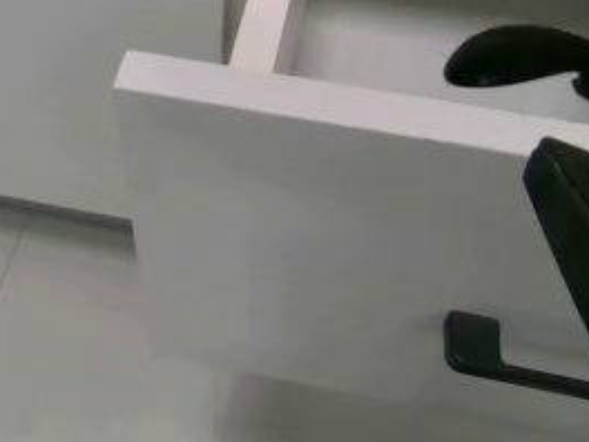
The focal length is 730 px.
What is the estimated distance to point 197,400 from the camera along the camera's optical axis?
2.458 feet

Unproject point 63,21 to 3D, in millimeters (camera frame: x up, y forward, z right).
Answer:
(126, 440, -146)

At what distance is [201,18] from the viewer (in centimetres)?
43.3

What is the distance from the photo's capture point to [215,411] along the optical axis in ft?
2.44

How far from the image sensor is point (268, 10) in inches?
14.09

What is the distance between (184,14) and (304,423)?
1.518 feet

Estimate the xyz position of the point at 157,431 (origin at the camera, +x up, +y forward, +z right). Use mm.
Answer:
(-216, 730, -142)

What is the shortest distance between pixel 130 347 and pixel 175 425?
0.10 m

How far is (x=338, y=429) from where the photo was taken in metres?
0.74

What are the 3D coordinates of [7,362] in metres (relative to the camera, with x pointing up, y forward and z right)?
(-0.155, 0.758, -0.313)

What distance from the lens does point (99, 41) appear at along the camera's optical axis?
45.1cm

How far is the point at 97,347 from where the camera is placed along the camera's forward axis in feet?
2.55

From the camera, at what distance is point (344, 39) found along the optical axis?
0.54m

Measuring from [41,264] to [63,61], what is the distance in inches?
16.48

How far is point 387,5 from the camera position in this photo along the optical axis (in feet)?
1.85
